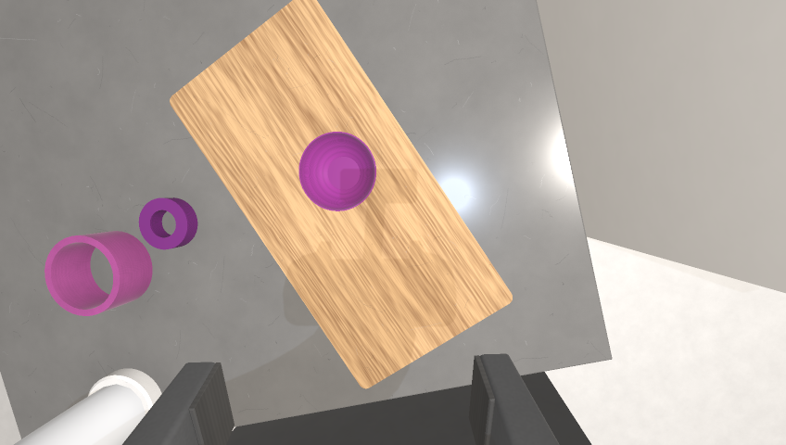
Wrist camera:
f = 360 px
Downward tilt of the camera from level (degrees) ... 83°
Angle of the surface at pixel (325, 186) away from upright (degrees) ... 51°
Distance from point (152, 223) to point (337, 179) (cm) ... 22.5 centimetres
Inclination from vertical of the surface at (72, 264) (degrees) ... 0°
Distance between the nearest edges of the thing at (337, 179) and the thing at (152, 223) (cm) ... 14.7 centimetres
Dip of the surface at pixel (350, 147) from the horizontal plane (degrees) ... 45°
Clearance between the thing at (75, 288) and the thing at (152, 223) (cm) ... 2.0 centimetres
